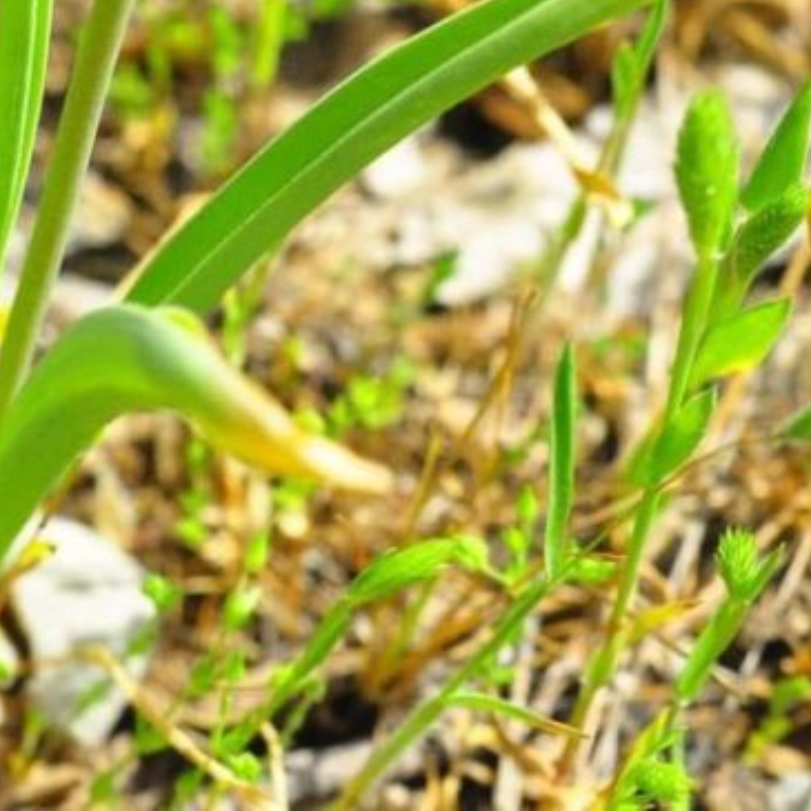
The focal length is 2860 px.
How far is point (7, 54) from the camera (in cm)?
33.6
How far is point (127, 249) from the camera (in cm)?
45.2
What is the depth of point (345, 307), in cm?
44.6
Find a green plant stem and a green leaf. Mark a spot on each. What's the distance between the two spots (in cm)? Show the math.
Green plant stem: at (647, 505), depth ≈ 33.6 cm
Green leaf: at (107, 392), depth ≈ 31.5 cm
Gap across the image ≈ 6.4 cm
Depth gap = 33.6 - 31.5 = 2.1 cm
Straight-line distance = √(gap across the image² + depth gap²) = √(6.4² + 2.1²) = 6.7 cm
